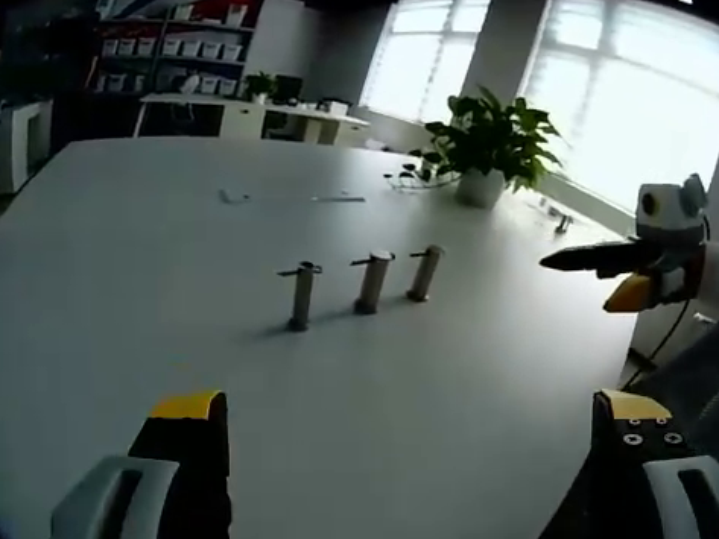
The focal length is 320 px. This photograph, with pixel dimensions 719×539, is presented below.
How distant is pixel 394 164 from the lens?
1.157 meters

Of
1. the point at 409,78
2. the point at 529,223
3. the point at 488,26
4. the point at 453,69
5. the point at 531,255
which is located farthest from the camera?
the point at 409,78

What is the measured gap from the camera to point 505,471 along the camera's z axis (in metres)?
0.184

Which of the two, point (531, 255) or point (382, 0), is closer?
point (531, 255)

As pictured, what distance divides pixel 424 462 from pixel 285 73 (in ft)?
19.639

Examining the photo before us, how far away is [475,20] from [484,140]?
9.794ft

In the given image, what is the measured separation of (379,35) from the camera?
372.4 cm

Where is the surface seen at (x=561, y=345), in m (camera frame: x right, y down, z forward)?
(0.252, 0.100, 0.342)

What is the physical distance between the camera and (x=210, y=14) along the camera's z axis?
3.610m

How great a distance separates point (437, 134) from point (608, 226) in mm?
1847

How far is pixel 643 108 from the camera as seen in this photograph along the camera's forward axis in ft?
4.633

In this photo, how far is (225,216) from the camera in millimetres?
445

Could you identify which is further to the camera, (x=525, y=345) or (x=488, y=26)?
(x=488, y=26)

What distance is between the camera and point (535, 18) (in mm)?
1880

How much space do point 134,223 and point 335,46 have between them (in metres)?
5.689

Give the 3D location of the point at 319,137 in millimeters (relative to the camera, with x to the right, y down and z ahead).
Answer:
(-492, -1528, 3529)

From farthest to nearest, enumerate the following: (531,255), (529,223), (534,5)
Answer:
(534,5) → (529,223) → (531,255)

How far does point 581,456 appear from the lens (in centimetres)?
19.4

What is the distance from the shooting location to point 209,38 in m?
3.788

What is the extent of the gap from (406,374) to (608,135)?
2.533 m

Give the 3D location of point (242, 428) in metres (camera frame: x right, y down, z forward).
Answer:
(-0.079, 0.104, 0.183)

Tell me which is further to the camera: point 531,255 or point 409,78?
point 409,78

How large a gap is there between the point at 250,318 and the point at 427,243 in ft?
1.142
